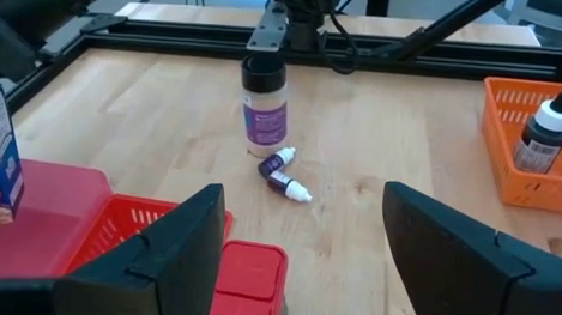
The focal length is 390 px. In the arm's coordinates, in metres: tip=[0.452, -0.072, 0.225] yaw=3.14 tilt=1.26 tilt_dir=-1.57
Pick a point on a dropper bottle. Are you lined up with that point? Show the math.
Dropper bottle: at (545, 134)
Where the gripper would land if lowered straight down: below the image
Error right in the image ≈ 0.235 m
Error up in the image ≈ 0.189 m
Image right, in the arm's axes = (cos(yaw), sin(yaw)) = (cos(3.14), sin(3.14)) = (-1.000, 0.002)
Image up, in the arm's axes = (-sin(yaw), cos(yaw)) = (-0.002, -1.000)
Move = error right × image right + error up × image up = 0.235 × (-1.000, 0.002) + 0.189 × (-0.002, -1.000) = (-0.235, -0.189) m
Goal = tip + move = (0.452, -0.072) + (-0.235, -0.189) = (0.217, -0.261) m
Length of the move = √((-0.235)² + (-0.189)²) = 0.302 m
Lined up (within 0.02 m)? 0.302 ≥ 0.02, so no
